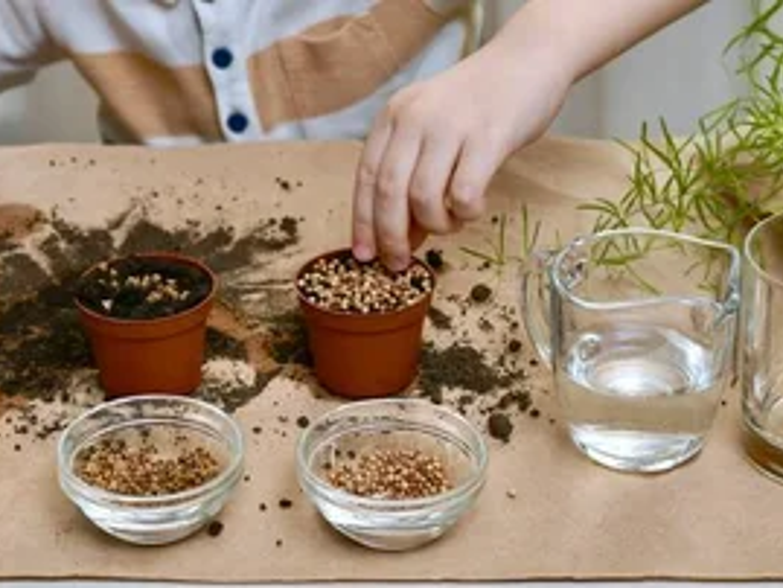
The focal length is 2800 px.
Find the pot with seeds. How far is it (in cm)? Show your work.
Location: (365, 321)
Edges: (344, 251), (385, 394)
Size in pixels = √((385 - 344)² + (394 - 251)²) = 149 px
Real size ≈ 6.9 cm
Depth = focal length · real size / size in pixels = 2800 · 6.9 / 149 = 129.7 cm
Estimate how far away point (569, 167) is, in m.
1.499
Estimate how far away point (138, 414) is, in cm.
127.2
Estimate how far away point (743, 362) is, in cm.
125.1
